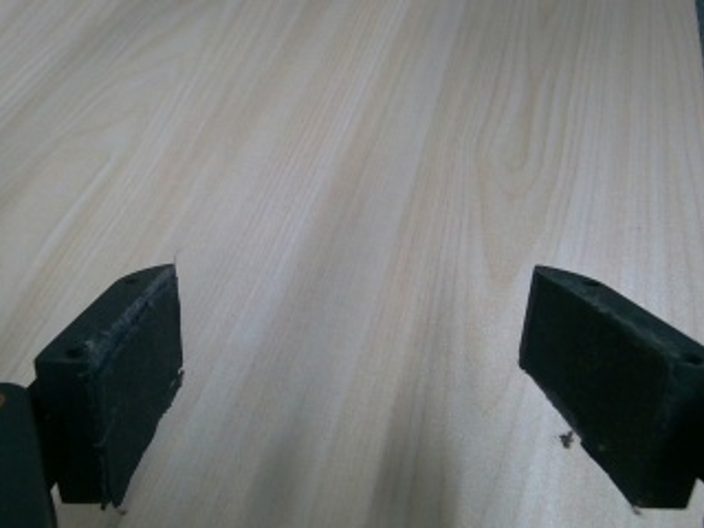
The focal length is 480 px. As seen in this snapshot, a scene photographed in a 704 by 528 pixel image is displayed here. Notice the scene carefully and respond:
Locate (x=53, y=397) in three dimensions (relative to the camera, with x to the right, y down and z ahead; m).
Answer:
(-0.041, 0.018, 0.062)

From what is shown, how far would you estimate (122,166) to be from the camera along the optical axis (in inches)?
7.41

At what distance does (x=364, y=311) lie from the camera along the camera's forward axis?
15.5 centimetres

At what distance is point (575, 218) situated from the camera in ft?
0.576

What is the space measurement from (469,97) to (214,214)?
119 millimetres

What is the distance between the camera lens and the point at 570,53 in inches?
8.89

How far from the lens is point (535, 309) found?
0.098 m

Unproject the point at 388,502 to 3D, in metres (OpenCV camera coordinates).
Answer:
(0.009, 0.062, 0.125)

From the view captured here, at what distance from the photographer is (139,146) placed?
19.4 cm

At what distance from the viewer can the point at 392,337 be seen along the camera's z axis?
15.0cm

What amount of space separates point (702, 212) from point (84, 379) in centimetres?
19.9

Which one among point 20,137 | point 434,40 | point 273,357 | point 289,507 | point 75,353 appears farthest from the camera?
point 434,40

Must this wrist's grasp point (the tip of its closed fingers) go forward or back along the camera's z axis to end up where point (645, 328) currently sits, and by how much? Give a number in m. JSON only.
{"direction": "back", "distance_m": 0.038}

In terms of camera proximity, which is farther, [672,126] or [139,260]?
[672,126]

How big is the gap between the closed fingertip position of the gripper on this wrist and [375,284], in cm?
4.6

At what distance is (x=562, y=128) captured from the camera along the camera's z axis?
0.655 ft

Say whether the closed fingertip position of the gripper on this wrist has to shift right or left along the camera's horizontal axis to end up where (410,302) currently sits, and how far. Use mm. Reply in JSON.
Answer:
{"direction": "right", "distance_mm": 19}

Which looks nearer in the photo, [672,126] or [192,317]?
[192,317]

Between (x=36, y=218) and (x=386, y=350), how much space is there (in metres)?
0.142

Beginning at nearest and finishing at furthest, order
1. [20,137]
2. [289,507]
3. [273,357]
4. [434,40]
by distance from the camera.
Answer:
[289,507], [273,357], [20,137], [434,40]

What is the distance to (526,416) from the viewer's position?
0.138 m

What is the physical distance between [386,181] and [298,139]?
4.2 centimetres

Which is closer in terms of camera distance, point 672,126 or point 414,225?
point 414,225

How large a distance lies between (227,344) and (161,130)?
0.349ft

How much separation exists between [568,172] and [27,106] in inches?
9.33

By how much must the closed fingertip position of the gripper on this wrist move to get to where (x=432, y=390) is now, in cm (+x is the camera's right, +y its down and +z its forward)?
(2.3, 2.9, 2.7)

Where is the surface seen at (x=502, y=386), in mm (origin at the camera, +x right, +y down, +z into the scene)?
(43, 35, 142)
